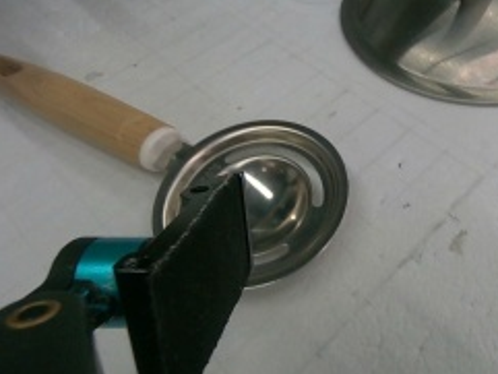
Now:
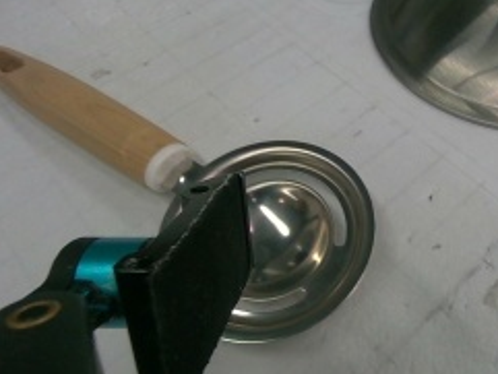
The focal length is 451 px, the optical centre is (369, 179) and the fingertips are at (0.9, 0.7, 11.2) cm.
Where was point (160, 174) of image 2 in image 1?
[154, 153]
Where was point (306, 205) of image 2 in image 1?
[287, 172]
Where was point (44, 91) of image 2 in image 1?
[43, 90]
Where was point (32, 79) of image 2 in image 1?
[31, 80]
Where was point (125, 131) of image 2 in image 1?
[119, 118]
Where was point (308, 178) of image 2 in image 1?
[289, 152]
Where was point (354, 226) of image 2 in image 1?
[330, 192]
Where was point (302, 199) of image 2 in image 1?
[283, 168]
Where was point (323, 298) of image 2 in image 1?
[303, 250]
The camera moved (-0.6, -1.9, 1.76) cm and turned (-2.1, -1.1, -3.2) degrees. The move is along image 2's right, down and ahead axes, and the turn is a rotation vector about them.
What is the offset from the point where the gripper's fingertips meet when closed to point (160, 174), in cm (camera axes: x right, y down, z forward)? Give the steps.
Match in image 1: (154, 153)
Lens distortion: small
With the camera's turn undone = (154, 153) rotated by (2.1, 1.1, 3.2) degrees = (166, 125)
Parallax in y = 125 - 174 = -49 px
Pixels from centre = 125 - 179 = -54 px
Depth = (focal length · move down - pixels from centre · move ahead) / parallax = (451 · (-1.9) - (-54) · 1.76) / (-49) = (-856.9 - (-95.04)) / (-49) = -761.86 / (-49) = 15.5 cm
Right of the camera = (x - centre x) · depth / focal length = (160 - 369) · 15.5 / 451 = -7.2 cm
Down from the camera = (y - centre y) · depth / focal length = (174 - 179) · 15.5 / 451 = -0.2 cm
From the fingertips = (right, down, depth) - fingertips = (-7.2, -0.2, 15.5) - (0.9, 0.7, 11.2) = (-8.1, -0.9, 4.3) cm
Between the fingers? no
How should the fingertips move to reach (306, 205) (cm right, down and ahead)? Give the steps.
Match in image 1: (287, 172)
Lens distortion: small
With the camera's turn undone = (287, 172) rotated by (2.1, 1.1, 3.2) degrees = (297, 151)
Parallax in y = 151 - 205 = -54 px
Pixels from centre = 151 - 179 = -28 px
Depth = (focal length · move down - pixels from centre · move ahead) / parallax = (451 · (-1.9) - (-28) · 1.76) / (-54) = (-856.9 - (-49.28)) / (-54) = -807.62 / (-54) = 15.0 cm
Right of the camera = (x - centre x) · depth / focal length = (306 - 369) · 15.0 / 451 = -2.1 cm
Down from the camera = (y - centre y) · depth / focal length = (205 - 179) · 15.0 / 451 = 0.9 cm
From the fingertips = (right, down, depth) - fingertips = (-2.1, 0.9, 15.0) - (0.9, 0.7, 11.2) = (-3.0, 0.2, 3.8) cm
Between the fingers? no
